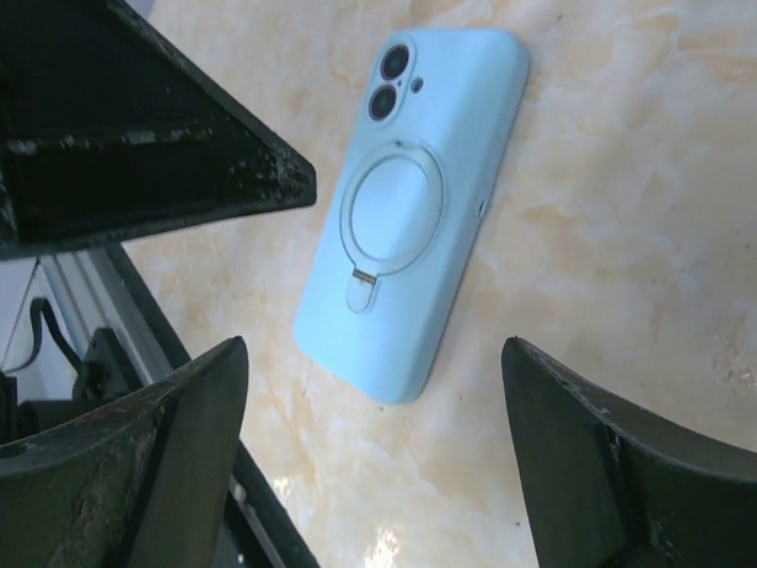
Question: real length of the phone (meters)? Answer in JSON.
Answer: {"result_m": 0.148}

